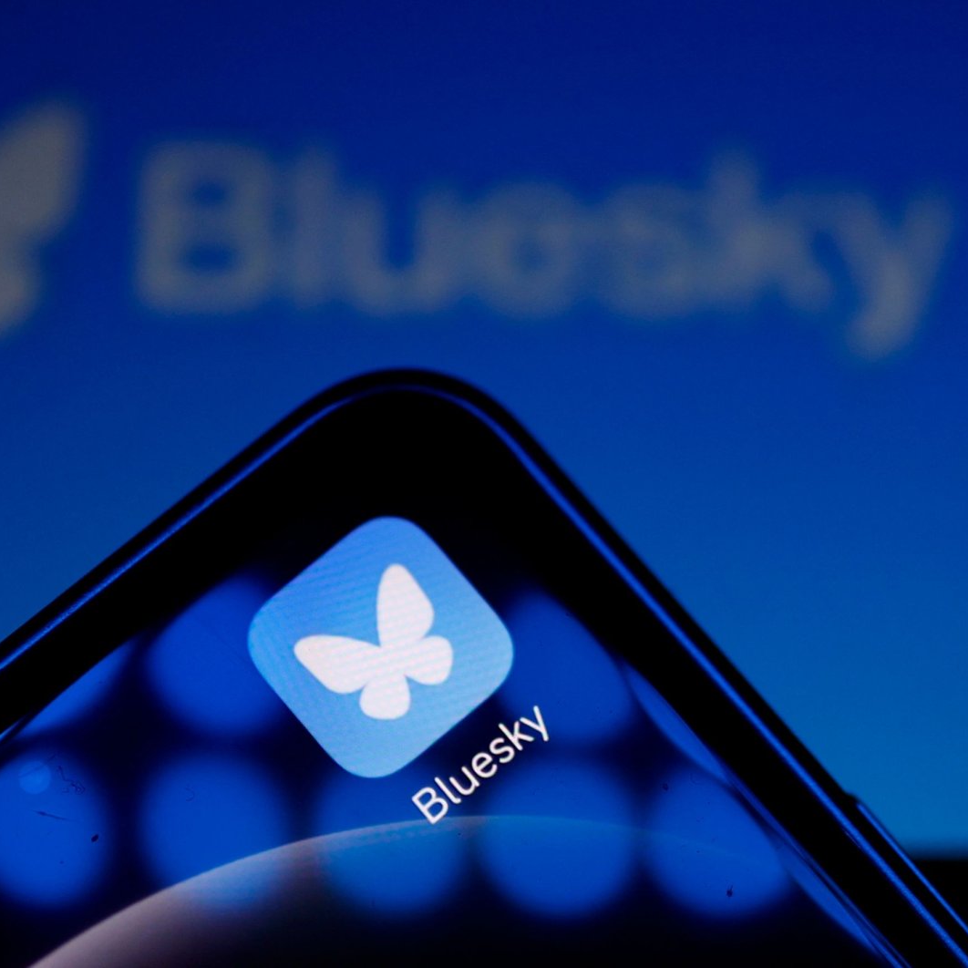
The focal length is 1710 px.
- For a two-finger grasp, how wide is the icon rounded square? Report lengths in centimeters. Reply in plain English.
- That'd be about 1.0 cm.
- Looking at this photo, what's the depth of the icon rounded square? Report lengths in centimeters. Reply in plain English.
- That's 7.7 cm.
